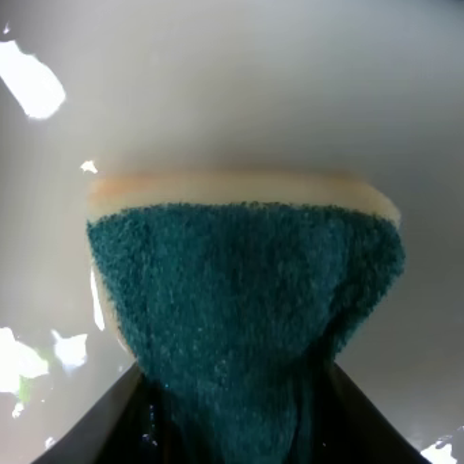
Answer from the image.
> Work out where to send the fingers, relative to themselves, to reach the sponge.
0.3 centimetres right, then 3.0 centimetres up, then 0.0 centimetres back.
